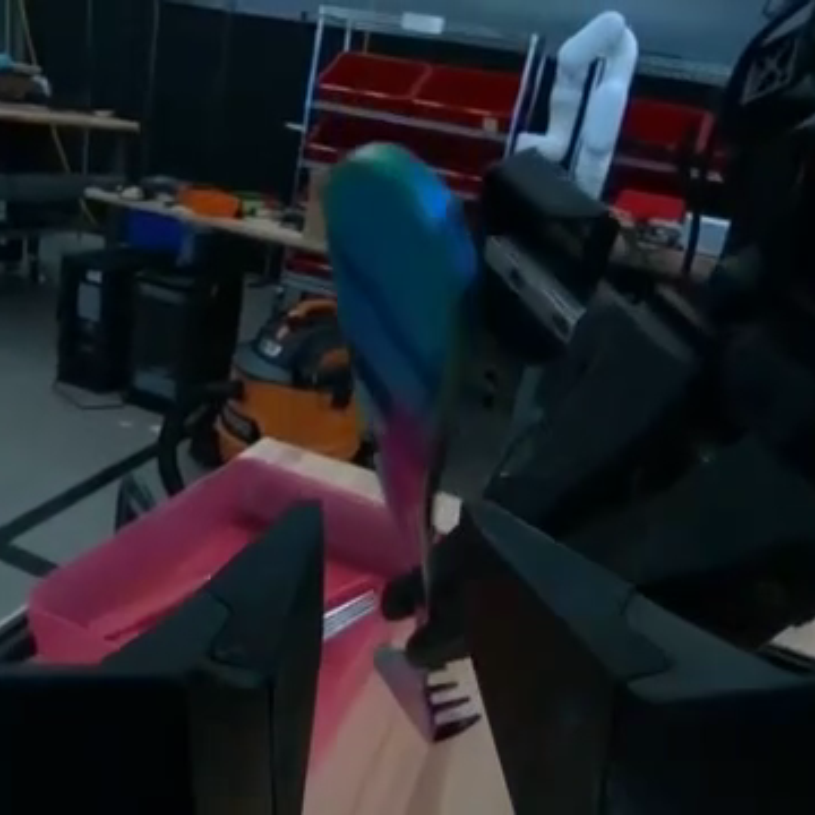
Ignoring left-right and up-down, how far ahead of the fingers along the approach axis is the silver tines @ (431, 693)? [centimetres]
3.7
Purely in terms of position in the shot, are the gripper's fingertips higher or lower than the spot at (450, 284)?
lower
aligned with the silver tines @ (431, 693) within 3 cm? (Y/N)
N
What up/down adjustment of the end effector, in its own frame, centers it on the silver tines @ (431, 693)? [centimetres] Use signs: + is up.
-6.0
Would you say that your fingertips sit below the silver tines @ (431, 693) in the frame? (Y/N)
N
